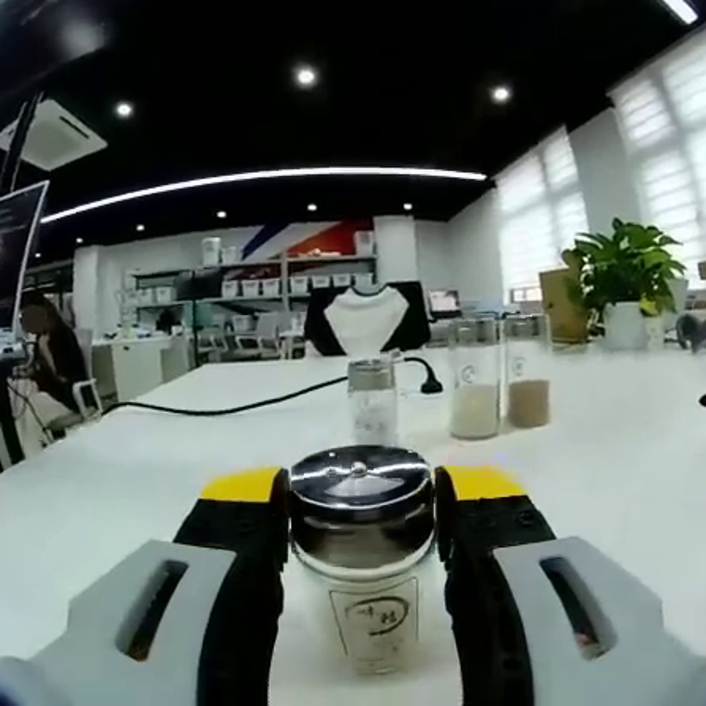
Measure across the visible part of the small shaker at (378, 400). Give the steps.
Physical size ≈ 4.3 cm
Edges: (349, 402), (396, 400)
Size in pixels = √((396 − 349)² + (402 − 400)²) = 47 px
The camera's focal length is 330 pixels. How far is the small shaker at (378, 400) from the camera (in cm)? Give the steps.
Depth = focal length × physical size ÷ size in pixels = 330 × 4.3 ÷ 47 = 30.2 cm
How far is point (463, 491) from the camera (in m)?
0.078
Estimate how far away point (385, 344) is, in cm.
117.8
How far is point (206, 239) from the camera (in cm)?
476.8
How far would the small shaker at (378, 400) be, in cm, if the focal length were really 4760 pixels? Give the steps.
Depth = focal length × physical size ÷ size in pixels = 4760 × 4.3 ÷ 47 = 435.5 cm
